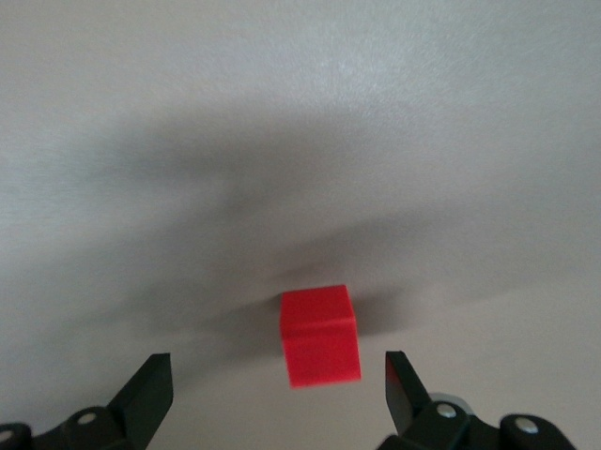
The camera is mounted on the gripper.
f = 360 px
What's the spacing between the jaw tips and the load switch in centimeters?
The camera can't see the load switch from here.
What's the straight-line gap from fingertip to the small bright red matte cube in centimeters?
About 2.2 cm.
